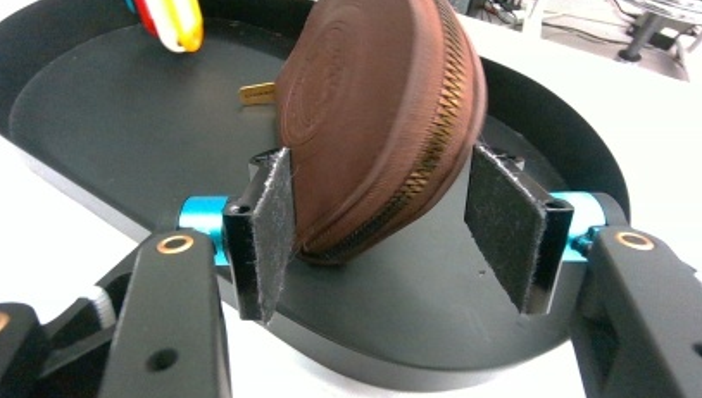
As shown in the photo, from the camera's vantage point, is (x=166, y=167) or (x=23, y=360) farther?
(x=166, y=167)

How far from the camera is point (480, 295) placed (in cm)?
13.6

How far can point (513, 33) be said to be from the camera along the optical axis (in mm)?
276

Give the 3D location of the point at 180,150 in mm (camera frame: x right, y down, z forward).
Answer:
(-80, -23, 176)

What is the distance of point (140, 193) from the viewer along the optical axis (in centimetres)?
15.9

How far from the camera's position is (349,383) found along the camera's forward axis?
0.118 meters

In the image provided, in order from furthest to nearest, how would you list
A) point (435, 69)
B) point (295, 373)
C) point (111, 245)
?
point (111, 245) → point (295, 373) → point (435, 69)

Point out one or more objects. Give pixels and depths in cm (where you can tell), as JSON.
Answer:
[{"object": "brown zippered pouch", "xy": [383, 102]}, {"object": "black oval tray", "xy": [92, 119], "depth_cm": 18.6}]

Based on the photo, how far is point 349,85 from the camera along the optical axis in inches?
4.52

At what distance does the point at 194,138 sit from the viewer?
0.593 ft

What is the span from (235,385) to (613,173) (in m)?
0.154

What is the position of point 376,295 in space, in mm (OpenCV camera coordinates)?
(9, 35, 135)

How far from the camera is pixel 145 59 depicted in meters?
0.218

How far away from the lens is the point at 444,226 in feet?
0.509

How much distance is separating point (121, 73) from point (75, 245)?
0.370 feet

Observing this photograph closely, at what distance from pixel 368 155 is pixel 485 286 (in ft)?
0.233

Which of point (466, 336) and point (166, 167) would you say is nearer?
point (466, 336)

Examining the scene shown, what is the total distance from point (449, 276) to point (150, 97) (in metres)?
0.175
